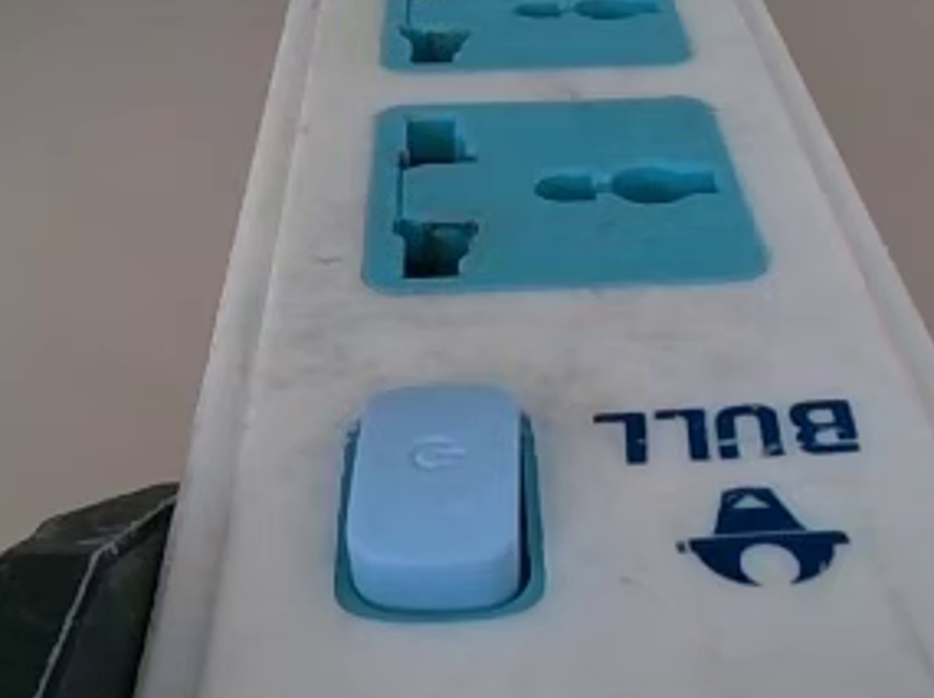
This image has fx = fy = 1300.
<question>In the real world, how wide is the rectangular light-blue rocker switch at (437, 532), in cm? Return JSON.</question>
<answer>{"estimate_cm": 1.0}</answer>
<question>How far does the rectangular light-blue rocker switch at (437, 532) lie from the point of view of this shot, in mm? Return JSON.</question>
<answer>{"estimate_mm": 76}</answer>
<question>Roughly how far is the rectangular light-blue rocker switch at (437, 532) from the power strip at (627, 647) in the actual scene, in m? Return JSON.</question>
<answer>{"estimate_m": 0.013}</answer>
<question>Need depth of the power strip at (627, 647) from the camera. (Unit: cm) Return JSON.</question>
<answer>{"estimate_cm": 7.4}</answer>
